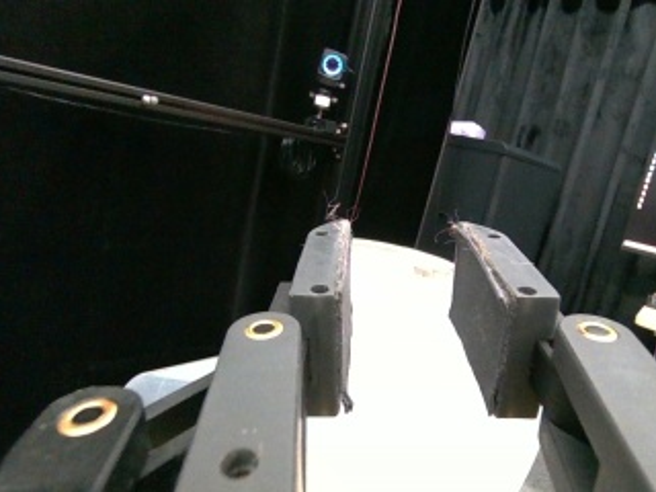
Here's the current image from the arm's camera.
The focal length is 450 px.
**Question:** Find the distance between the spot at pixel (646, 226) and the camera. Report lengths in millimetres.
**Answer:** 1462 millimetres, roughly.

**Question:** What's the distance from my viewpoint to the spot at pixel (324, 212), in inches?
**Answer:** Approximately 60.8 inches.

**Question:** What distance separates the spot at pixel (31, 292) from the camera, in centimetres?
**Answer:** That's 95.8 centimetres.

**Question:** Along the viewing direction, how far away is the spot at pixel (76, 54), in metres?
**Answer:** About 0.893 metres.

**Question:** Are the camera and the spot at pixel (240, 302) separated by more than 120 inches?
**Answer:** nope

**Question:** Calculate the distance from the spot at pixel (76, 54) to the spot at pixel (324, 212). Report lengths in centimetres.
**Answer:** Looks like 84.3 centimetres.

